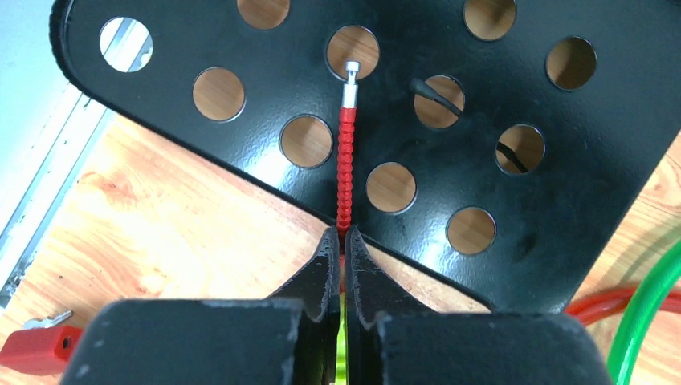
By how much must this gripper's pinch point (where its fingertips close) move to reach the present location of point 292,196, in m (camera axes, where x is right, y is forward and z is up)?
(-0.023, 0.006, 0.017)

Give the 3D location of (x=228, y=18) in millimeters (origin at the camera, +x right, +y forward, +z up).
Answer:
(-50, 145, 75)

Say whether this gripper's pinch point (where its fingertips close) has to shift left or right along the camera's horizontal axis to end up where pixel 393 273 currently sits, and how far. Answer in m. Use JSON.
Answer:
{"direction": "right", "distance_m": 0.029}

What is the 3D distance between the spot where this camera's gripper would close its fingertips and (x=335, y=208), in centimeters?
1.4

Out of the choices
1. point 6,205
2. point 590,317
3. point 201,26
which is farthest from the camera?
point 6,205

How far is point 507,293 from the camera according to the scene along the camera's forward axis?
16.4 centimetres

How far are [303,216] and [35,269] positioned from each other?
16.5cm

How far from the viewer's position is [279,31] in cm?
14.6

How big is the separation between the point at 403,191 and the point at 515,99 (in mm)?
64

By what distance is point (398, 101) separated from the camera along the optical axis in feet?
0.496

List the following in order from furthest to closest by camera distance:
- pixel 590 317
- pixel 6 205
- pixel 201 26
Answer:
pixel 6 205, pixel 590 317, pixel 201 26

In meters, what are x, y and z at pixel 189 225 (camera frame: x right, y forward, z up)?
(-0.093, 0.203, -0.018)

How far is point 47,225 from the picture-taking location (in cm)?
21.1

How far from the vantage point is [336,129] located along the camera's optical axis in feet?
0.499

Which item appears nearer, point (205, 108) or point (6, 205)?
point (205, 108)

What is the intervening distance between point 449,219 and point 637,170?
9.0 cm

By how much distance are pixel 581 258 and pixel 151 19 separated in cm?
22.0

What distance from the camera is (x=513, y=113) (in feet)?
0.503

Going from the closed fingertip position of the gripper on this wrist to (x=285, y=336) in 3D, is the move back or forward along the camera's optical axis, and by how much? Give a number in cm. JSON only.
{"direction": "back", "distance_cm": 11.6}

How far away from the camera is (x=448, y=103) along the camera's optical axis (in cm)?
14.6

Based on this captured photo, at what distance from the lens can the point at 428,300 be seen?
0.209 m

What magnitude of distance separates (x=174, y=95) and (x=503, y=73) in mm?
143

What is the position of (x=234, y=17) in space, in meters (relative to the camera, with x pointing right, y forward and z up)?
(-0.047, 0.145, 0.075)

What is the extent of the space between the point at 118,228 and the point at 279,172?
0.393 feet

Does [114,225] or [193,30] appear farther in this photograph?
[114,225]

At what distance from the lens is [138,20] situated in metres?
0.143
